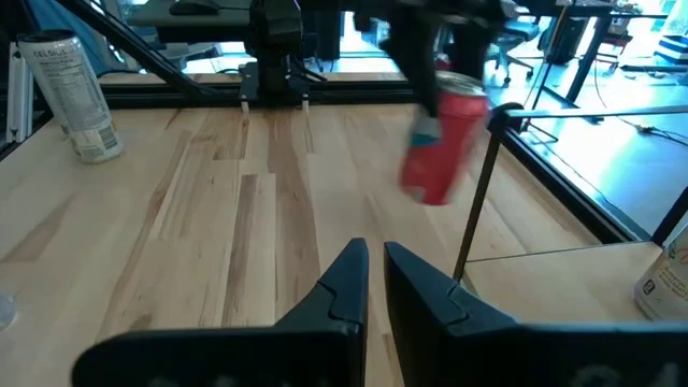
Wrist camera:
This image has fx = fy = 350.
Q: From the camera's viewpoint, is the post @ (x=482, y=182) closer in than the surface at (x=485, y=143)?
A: Yep.
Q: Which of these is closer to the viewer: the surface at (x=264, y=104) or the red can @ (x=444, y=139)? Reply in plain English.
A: Of the surface at (x=264, y=104) and the red can @ (x=444, y=139), the one in front from the camera's view is the red can @ (x=444, y=139).
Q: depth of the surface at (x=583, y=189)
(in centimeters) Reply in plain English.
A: The range from the camera to the surface at (x=583, y=189) is 44.3 centimeters.
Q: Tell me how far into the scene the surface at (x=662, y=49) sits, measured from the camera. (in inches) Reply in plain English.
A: The surface at (x=662, y=49) is at a depth of 150.2 inches.
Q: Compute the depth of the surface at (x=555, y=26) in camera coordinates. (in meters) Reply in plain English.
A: The distance between the lens and the surface at (x=555, y=26) is 2.649 meters.
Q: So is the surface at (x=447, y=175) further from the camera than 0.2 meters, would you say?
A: Yep.
